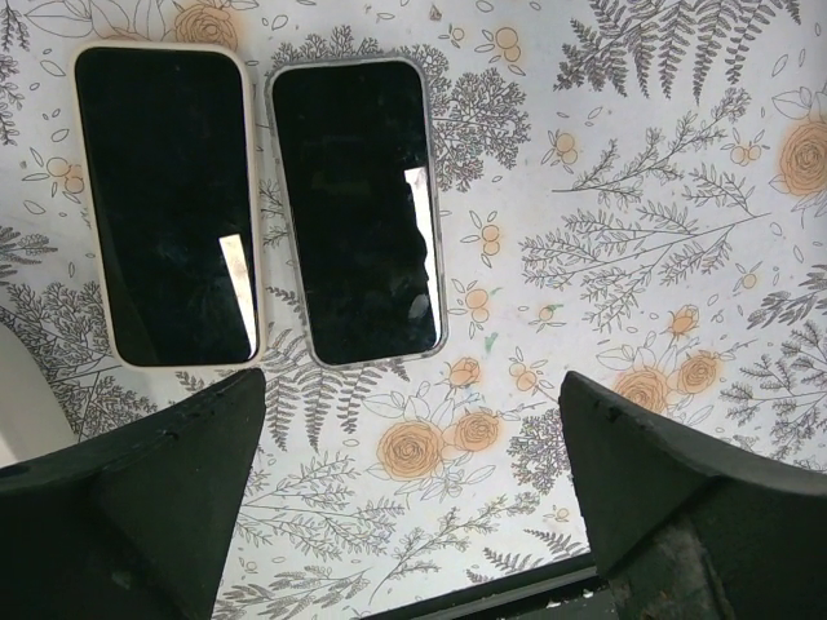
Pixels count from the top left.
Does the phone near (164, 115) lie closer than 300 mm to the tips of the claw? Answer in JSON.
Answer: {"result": true}
